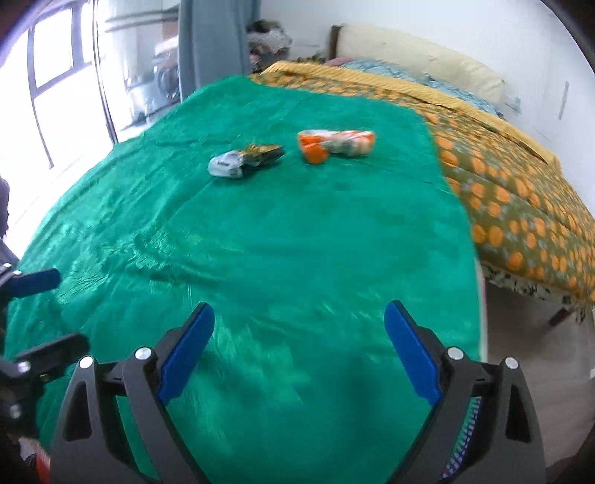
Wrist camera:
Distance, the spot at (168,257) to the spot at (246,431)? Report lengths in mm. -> Straight line: 148 millimetres.
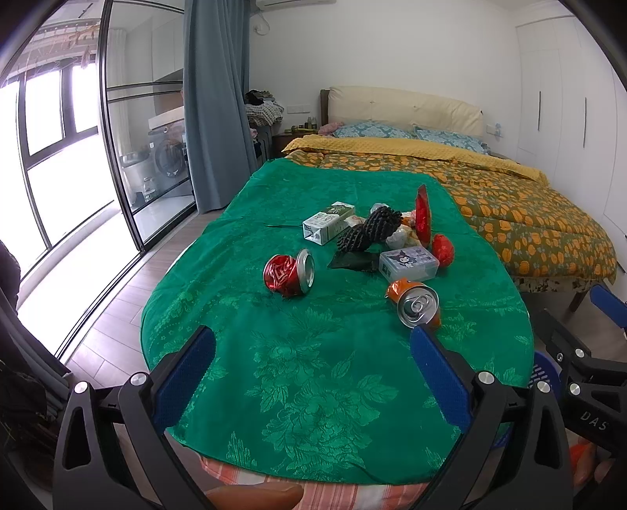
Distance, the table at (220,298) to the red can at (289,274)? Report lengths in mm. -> Straight line: 120 millimetres.
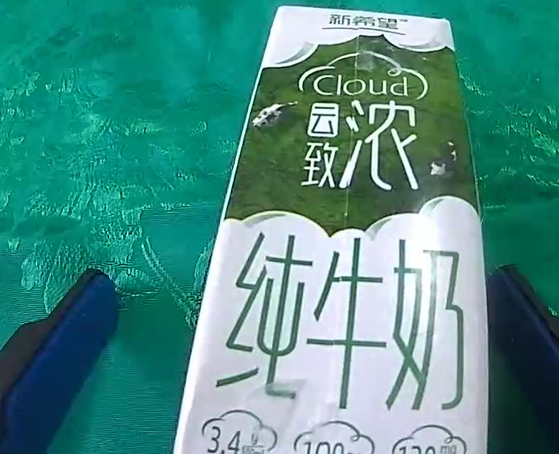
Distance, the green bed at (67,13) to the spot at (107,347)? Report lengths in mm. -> Straight line: 148 millimetres.
